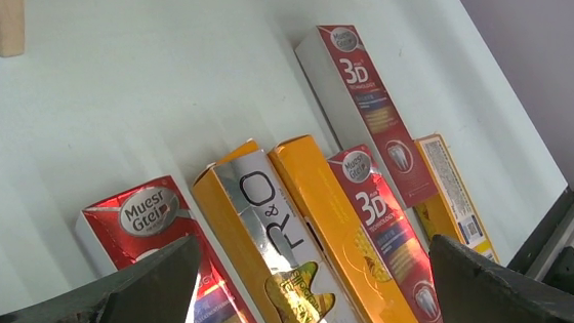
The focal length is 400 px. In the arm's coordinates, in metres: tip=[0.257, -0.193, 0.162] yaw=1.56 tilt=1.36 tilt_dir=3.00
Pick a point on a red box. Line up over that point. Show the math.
Red box: at (378, 209)
Where the gripper would land: (209, 298)
Error right in the image: about 0.143 m
Error up in the image: about 0.093 m
Image right, in the arm's axes = (cos(yaw), sin(yaw)) = (cos(1.56), sin(1.56)) = (0.011, 1.000)
Image up, in the arm's axes = (-sin(yaw), cos(yaw)) = (-1.000, 0.011)
Move = error right * image right + error up * image up = 0.143 * (0.011, 1.000) + 0.093 * (-1.000, 0.011) = (-0.091, 0.144) m
New position = tip + move = (0.257, -0.193) + (-0.091, 0.144) = (0.166, -0.049) m
Length of the move = sqrt((-0.091)^2 + 0.144^2) = 0.170 m
Lined up before moving (within 0.02 m)? 0.170 >= 0.02, so no
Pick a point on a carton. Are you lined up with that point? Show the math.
Carton: at (291, 284)
Where the gripper would land: (209, 298)
Error right in the image: about 0.056 m
Error up in the image: about 0.016 m
Image right, in the arm's axes = (cos(yaw), sin(yaw)) = (cos(1.56), sin(1.56)) = (0.011, 1.000)
Image up, in the arm's axes = (-sin(yaw), cos(yaw)) = (-1.000, 0.011)
Move = error right * image right + error up * image up = 0.056 * (0.011, 1.000) + 0.016 * (-1.000, 0.011) = (-0.015, 0.056) m
New position = tip + move = (0.257, -0.193) + (-0.015, 0.056) = (0.242, -0.137) m
Length of the move = sqrt((-0.015)^2 + 0.056^2) = 0.058 m
Lined up (within 0.02 m)? 0.058 >= 0.02, so no
